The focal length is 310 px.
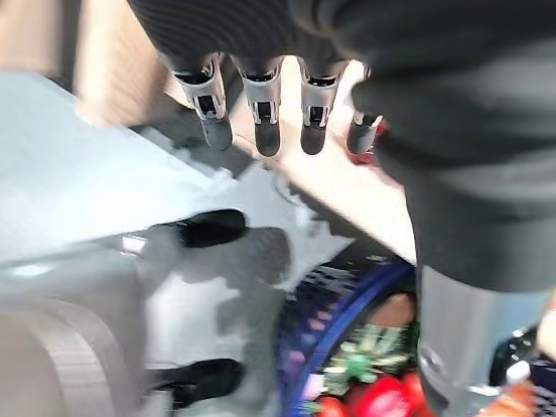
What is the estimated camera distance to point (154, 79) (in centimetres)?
20.1

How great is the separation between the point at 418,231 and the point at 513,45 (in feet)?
0.11

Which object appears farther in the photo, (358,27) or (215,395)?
(215,395)

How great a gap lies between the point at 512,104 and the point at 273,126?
0.430 ft

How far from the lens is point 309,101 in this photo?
0.501 ft

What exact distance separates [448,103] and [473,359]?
53 mm

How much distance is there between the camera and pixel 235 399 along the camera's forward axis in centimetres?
65.3

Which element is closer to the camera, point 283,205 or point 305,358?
point 305,358

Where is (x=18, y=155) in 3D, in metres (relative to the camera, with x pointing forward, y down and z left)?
(0.593, -0.094, 0.463)

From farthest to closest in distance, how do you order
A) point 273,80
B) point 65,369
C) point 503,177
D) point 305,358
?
point 305,358, point 65,369, point 273,80, point 503,177

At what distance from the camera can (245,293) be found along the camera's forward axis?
0.66m

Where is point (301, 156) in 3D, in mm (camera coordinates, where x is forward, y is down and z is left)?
(214, -35, -16)

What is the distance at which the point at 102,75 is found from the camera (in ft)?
0.63

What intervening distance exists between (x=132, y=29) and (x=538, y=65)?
0.643 ft

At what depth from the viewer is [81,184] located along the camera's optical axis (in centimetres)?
60.8

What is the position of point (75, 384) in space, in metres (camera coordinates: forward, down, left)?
(0.195, 0.107, 0.123)

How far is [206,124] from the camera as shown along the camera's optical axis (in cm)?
15.4

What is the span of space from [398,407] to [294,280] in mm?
296

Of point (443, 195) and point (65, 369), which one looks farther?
point (65, 369)

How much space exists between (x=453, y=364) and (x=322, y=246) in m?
0.62

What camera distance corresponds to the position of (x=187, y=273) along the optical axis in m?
0.64

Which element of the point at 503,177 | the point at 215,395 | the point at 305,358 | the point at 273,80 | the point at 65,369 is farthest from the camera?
the point at 215,395

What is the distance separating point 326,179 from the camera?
0.711 ft
